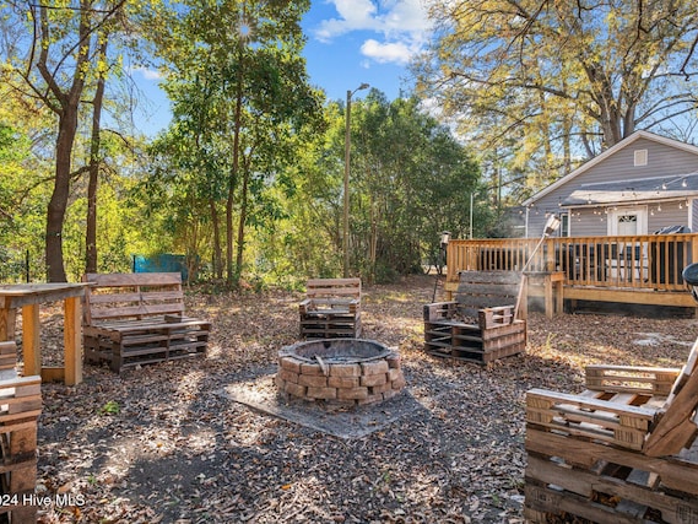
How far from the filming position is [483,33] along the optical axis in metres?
9.94

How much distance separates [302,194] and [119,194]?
5722 millimetres

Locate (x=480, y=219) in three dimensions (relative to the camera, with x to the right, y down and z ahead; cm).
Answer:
(546, -178, 1783)

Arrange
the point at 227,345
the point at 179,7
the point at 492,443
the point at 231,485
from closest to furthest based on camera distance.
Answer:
1. the point at 231,485
2. the point at 492,443
3. the point at 227,345
4. the point at 179,7

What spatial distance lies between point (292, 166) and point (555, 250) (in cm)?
768

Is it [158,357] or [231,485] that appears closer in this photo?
[231,485]

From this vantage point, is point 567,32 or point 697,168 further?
point 697,168

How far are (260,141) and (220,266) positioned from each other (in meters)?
3.65

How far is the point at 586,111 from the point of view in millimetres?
18777

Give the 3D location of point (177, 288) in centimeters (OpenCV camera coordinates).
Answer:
(-233, 37, 601)

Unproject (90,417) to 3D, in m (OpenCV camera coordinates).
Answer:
(-2.12, 1.28, 3.65)

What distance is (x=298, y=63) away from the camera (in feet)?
38.9

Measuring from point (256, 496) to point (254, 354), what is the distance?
3531mm

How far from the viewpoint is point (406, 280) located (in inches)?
664

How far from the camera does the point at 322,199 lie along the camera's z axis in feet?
53.0

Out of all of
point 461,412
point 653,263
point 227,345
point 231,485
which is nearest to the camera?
point 231,485

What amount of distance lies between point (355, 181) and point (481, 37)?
677 centimetres

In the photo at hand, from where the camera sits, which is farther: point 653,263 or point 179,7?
point 179,7

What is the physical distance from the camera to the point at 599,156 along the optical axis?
14.7m

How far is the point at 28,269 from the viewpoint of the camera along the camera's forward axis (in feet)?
36.8

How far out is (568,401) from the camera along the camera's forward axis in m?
2.05

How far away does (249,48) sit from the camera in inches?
443

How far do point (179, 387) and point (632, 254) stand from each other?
26.9 ft
